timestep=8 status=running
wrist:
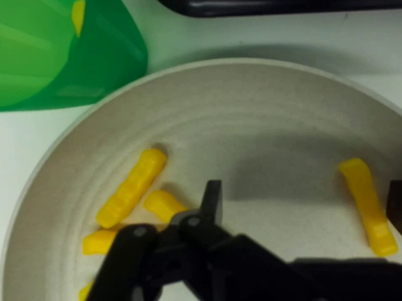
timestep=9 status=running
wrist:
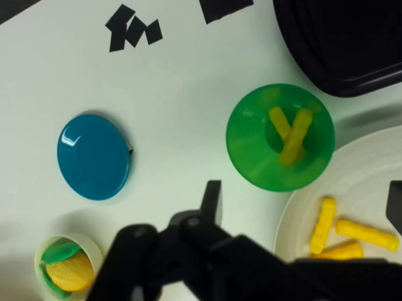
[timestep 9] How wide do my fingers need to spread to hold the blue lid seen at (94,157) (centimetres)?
9.8 centimeters.
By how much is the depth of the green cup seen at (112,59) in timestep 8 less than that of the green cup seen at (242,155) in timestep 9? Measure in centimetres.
11.2 centimeters.
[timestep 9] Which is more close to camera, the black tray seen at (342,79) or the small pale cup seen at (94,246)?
The black tray.
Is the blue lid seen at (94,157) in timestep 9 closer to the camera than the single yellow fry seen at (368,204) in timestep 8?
No.
